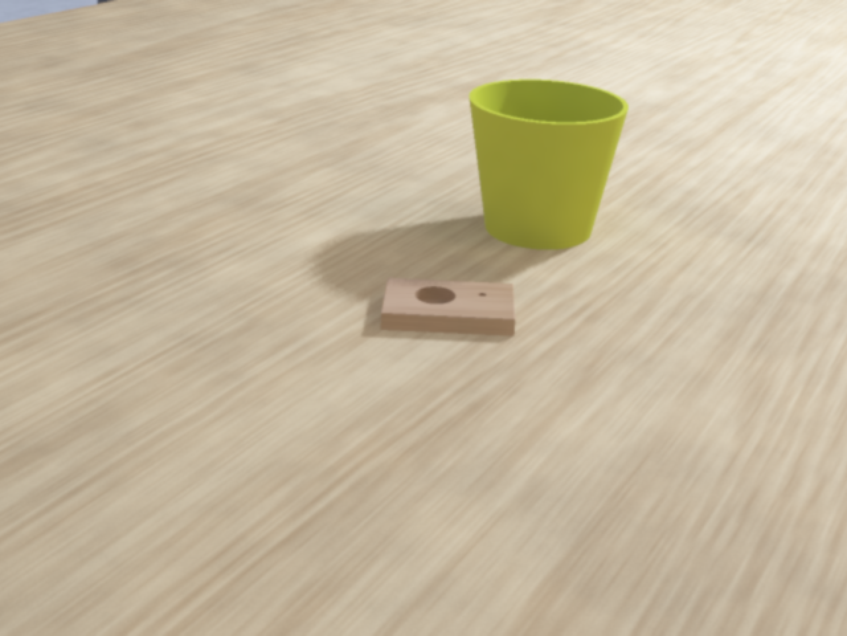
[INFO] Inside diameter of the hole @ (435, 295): 2.0 cm
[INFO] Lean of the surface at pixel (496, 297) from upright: 90 degrees
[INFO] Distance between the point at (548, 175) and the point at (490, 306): 10.0 cm
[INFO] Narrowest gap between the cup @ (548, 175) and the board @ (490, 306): 6.6 cm
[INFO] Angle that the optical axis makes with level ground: 27 degrees
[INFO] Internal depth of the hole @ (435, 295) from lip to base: 0.7 cm
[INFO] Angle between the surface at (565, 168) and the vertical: 10 degrees
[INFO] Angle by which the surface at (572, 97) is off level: 80 degrees
